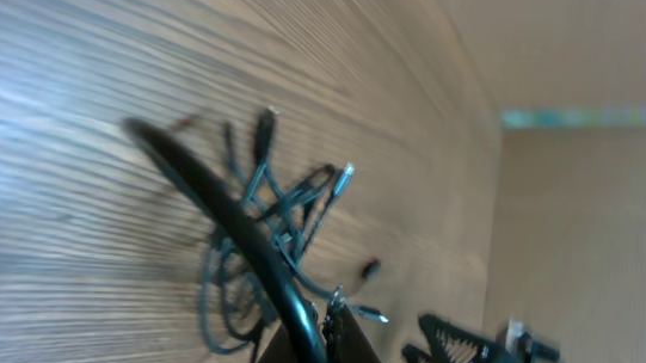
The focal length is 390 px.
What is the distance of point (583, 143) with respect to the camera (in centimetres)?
94.1

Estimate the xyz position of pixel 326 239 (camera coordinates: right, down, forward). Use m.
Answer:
(0.004, 0.057, 0.386)

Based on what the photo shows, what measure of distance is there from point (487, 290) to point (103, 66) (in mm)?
999

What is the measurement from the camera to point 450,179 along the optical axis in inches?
27.42

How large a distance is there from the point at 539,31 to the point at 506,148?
438 millimetres

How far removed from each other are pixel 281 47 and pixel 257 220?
0.468ft

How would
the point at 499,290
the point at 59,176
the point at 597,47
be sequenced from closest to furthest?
the point at 59,176 → the point at 597,47 → the point at 499,290

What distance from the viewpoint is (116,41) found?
0.212m

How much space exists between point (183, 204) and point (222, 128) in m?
0.061

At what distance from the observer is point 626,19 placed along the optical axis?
1.935ft

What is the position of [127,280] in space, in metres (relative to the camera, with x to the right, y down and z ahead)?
(-0.113, 0.057, 0.224)

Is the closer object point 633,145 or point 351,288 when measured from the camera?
point 351,288

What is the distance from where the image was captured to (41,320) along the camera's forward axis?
0.620 feet

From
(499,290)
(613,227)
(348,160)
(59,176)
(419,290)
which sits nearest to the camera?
(59,176)

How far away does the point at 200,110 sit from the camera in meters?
0.258

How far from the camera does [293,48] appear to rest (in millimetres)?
332

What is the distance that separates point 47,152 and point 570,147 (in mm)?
1076

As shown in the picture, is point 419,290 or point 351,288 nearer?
point 351,288

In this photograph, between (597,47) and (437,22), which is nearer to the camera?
(437,22)

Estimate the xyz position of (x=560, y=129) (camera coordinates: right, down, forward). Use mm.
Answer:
(606, -132, 979)

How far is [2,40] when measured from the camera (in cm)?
17.2

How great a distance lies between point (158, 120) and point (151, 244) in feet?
0.247

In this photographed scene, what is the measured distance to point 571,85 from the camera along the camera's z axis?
807 millimetres
